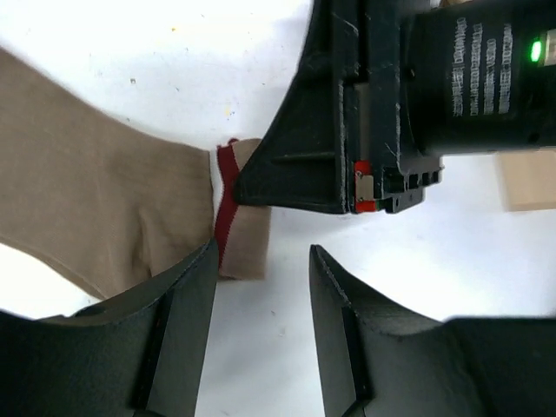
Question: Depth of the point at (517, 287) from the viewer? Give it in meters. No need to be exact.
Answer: 0.35

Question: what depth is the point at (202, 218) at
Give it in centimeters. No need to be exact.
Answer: 21

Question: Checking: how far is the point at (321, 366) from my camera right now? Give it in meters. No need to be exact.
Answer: 0.11

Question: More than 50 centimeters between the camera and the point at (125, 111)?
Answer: no

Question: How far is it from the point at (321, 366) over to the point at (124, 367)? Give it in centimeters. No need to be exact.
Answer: 7

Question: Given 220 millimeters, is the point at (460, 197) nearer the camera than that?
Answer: no

